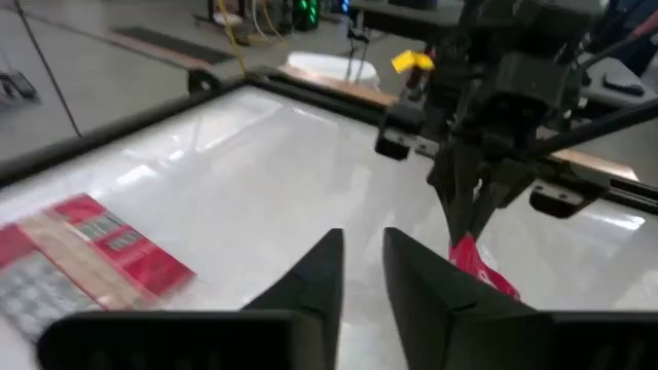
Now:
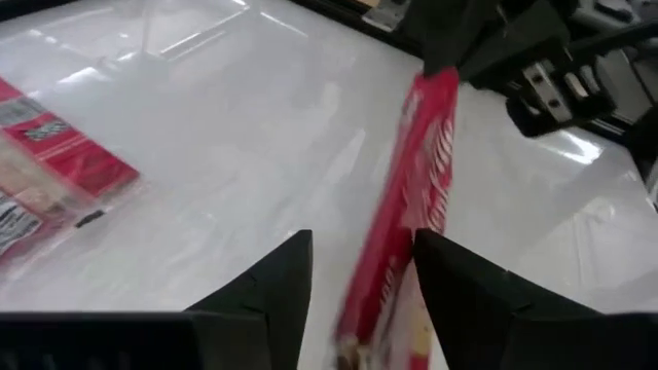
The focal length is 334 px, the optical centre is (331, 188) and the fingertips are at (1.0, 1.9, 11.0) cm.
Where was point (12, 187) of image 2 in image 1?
[96, 292]
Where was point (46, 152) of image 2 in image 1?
[123, 260]
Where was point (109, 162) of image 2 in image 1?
[171, 266]
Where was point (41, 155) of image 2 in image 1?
[119, 263]
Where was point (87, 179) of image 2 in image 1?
[153, 282]
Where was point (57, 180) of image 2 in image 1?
[130, 284]
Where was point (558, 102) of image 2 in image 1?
[566, 194]
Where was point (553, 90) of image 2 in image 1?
[555, 191]
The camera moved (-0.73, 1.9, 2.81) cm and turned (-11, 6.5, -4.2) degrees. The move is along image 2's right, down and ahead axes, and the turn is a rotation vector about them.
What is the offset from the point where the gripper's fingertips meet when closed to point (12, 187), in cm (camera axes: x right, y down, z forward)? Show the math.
In image 1: (96, 292)
Lens distortion: small
Corrected for the turn = (96, 292) rotated by (11, -6.5, 4.2) degrees = (39, 212)
Disparity in x = 39 - 12 = 27 px
Pixels from centre = 39 - 331 = -292 px
Depth = (focal length × move right - pixels from centre × move ahead) / disparity = (334 × (-0.73) - (-292) × 2.81) / 27 = (-243.82 - (-820.52)) / 27 = 576.7 / 27 = 21.4 cm
Right of the camera ≈ -20.7 cm
Down from the camera ≈ -0.1 cm
Offset = (right, down, depth) - fingertips = (-20.7, -0.1, 21.4) - (1.0, 1.9, 11.0) = (-21.7, -2.0, 10.4) cm
Between the fingers? no
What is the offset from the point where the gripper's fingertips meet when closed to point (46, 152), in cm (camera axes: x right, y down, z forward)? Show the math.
In image 1: (123, 260)
Lens distortion: small
Corrected for the turn = (123, 260) rotated by (11, -6.5, 4.2) degrees = (68, 180)
Disparity in y = 180 - 152 = 28 px
Pixels from centre = 180 - 188 = -8 px
Depth = (focal length × move down - pixels from centre × move ahead) / disparity = (334 × 1.9 - (-8) × 2.81) / 28 = (634.6 - (-22.48)) / 28 = 657.08 / 28 = 23.5 cm
Right of the camera ≈ -20.3 cm
Down from the camera ≈ -2.6 cm
Offset = (right, down, depth) - fingertips = (-20.3, -2.6, 23.5) - (1.0, 1.9, 11.0) = (-21.3, -4.5, 12.5) cm
Between the fingers? no
